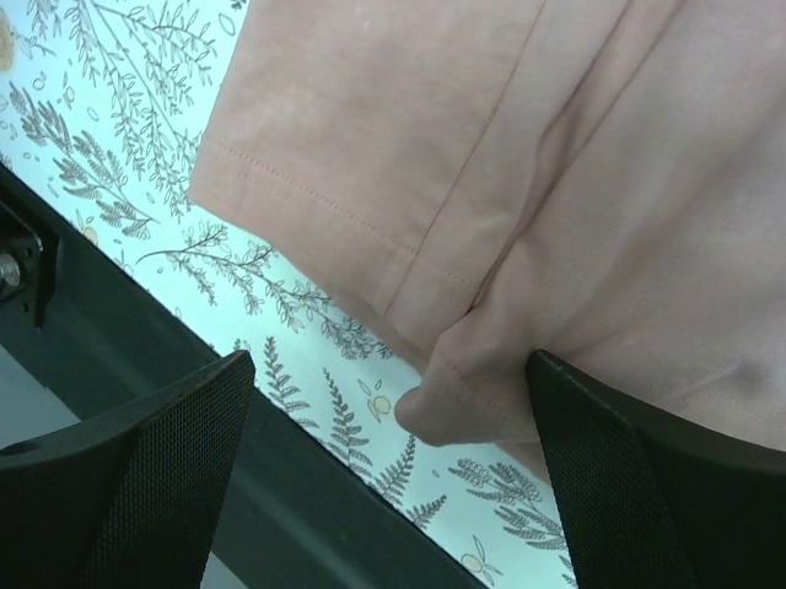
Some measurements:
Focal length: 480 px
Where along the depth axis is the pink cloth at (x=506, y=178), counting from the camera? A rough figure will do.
roughly 143 millimeters
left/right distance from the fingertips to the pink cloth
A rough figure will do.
35 millimeters to the right
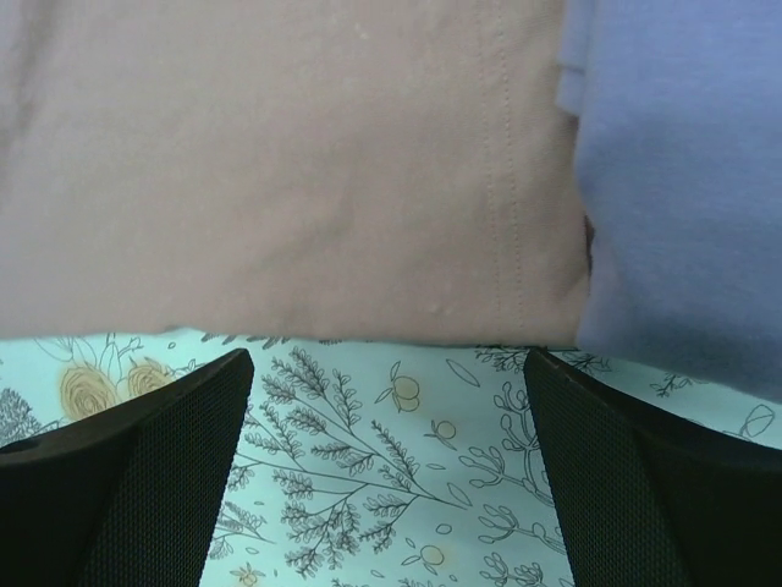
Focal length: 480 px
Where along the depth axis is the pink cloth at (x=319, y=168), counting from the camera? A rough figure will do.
roughly 160 millimeters
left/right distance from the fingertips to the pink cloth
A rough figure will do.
23 millimeters to the left
